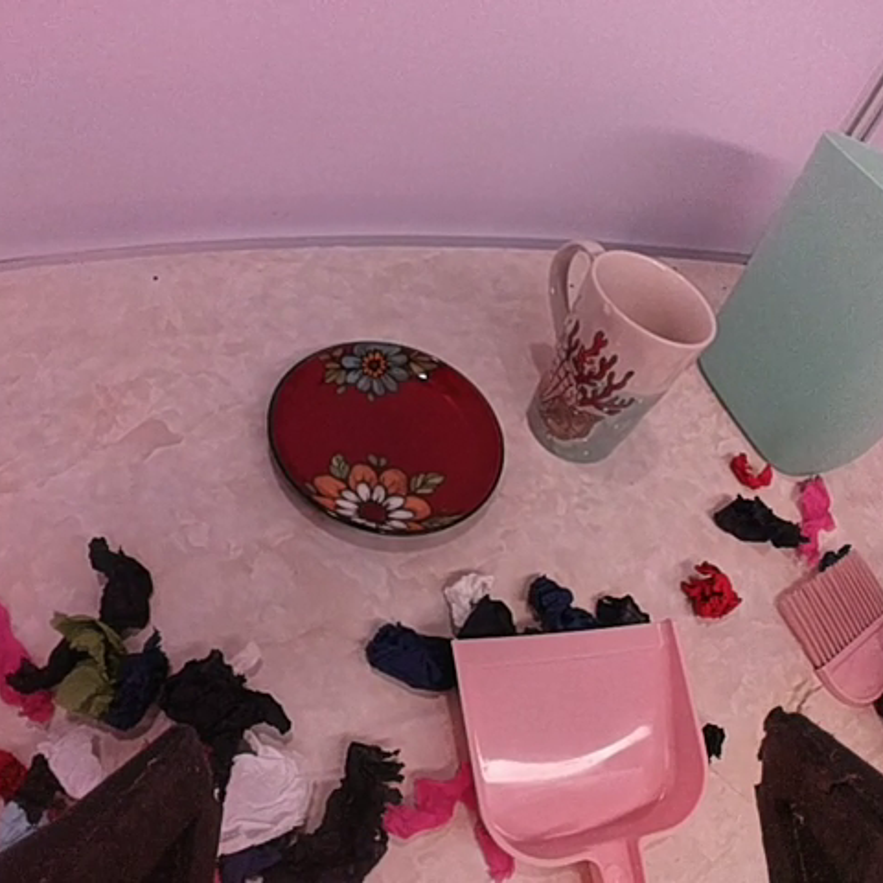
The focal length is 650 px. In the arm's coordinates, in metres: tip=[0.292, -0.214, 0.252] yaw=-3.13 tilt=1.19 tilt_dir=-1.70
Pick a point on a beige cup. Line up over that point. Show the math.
Beige cup: at (617, 317)
Spot straight below the gripper: (332, 853)
Offset right in the picture ≈ 0.124 m
Offset up in the picture ≈ 0.281 m
Picture right, in the arm's axes = (cos(yaw), sin(yaw)) = (cos(-3.13), sin(-3.13)) = (-1.000, -0.012)
Picture up, in the arm's axes = (-sin(yaw), cos(yaw)) = (0.012, -1.000)
Move = offset right * picture right + offset up * picture up = 0.124 * (-1.000, -0.012) + 0.281 * (0.012, -1.000) = (-0.121, -0.282) m
Target = tip + move = (0.292, -0.214) + (-0.121, -0.282) = (0.171, -0.496) m
Distance to move = sqrt((-0.121)^2 + (-0.282)^2) = 0.307 m
Already lined up (within 0.02 m)? 0.307 >= 0.02, so no
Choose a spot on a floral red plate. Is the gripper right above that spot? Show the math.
Floral red plate: at (385, 436)
Spot straight below the gripper: (332, 853)
Offset right in the picture ≈ 0.012 m
Offset up in the picture ≈ 0.265 m
Picture right, in the arm's axes = (cos(yaw), sin(yaw)) = (cos(-3.13), sin(-3.13)) = (-1.000, -0.012)
Picture up, in the arm's axes = (-sin(yaw), cos(yaw)) = (0.012, -1.000)
Move = offset right * picture right + offset up * picture up = 0.012 * (-1.000, -0.012) + 0.265 * (0.012, -1.000) = (-0.009, -0.265) m
Target = tip + move = (0.292, -0.214) + (-0.009, -0.265) = (0.283, -0.479) m
Distance to move = sqrt((-0.009)^2 + (-0.265)^2) = 0.265 m
Lined up (within 0.02 m)? 0.265 >= 0.02, so no
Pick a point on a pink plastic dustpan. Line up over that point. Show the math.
Pink plastic dustpan: at (580, 722)
Spot straight below the gripper: (332, 853)
Offset right in the picture ≈ 0.131 m
Offset up in the picture ≈ 0.076 m
Picture right, in the arm's axes = (cos(yaw), sin(yaw)) = (cos(-3.13), sin(-3.13)) = (-1.000, -0.012)
Picture up, in the arm's axes = (-sin(yaw), cos(yaw)) = (0.012, -1.000)
Move = offset right * picture right + offset up * picture up = 0.131 * (-1.000, -0.012) + 0.076 * (0.012, -1.000) = (-0.130, -0.078) m
Target = tip + move = (0.292, -0.214) + (-0.130, -0.078) = (0.162, -0.292) m
Distance to move = sqrt((-0.130)^2 + (-0.078)^2) = 0.152 m
Already lined up (within 0.02 m)? 0.152 >= 0.02, so no
